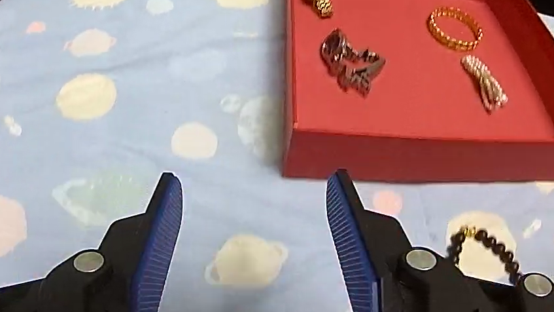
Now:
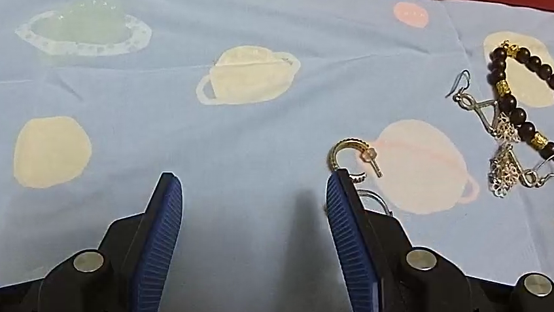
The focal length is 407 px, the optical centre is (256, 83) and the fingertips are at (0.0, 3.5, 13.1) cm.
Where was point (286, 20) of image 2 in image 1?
[280, 212]
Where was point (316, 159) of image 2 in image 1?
out of view
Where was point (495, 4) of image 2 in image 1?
[467, 185]
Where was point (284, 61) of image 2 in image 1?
[275, 250]
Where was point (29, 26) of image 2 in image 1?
[64, 191]
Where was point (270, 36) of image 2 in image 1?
[266, 226]
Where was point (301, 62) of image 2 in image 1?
[289, 251]
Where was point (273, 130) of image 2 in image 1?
[262, 308]
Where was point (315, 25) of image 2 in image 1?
[303, 218]
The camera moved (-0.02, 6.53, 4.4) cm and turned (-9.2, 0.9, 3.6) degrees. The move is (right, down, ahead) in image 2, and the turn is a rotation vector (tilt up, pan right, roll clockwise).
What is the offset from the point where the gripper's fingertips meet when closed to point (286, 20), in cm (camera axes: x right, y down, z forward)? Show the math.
Match in image 1: (280, 212)
Lens distortion: small
Corrected for the turn = (280, 212) rotated by (9.2, -0.9, -3.6) degrees = (279, 141)
Disparity in y = 141 − 20 = 121 px
Pixels from centre = 141 − 83 = 58 px
Depth = (focal length × move down − pixels from centre × move ahead) / disparity = (407 × 6.53 − 58 × 4.4) / 121 = (2657.71 − 255.2) / 121 = 2402.51 / 121 = 19.9 cm
Right of the camera = (x − centre x) × depth / focal length = (286 − 256) × 19.9 / 407 = 1.5 cm
Down from the camera = (y − centre y) × depth / focal length = (20 − 83) × 19.9 / 407 = -3.1 cm
From the fingertips = (right, down, depth) − fingertips = (1.5, -3.1, 19.9) − (0.0, 3.5, 13.1) = (1.5, -6.6, 6.8) cm
Between the fingers? no
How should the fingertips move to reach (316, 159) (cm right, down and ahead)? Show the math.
Match in image 1: out of view, so can't triangulate
Depth ≈ 15.0 cm
Right of the camera = (x − centre x) × depth / focal length = (316 − 256) × 15.0 / 407 = 2.2 cm
Down from the camera = (y − centre y) × depth / focal length = (159 − 83) × 15.0 / 407 = 2.8 cm
From the fingertips = (right, down, depth) − fingertips = (2.2, 2.8, 15.0) − (0.0, 3.5, 13.1) = (2.2, -0.7, 1.9) cm
Between the fingers? no
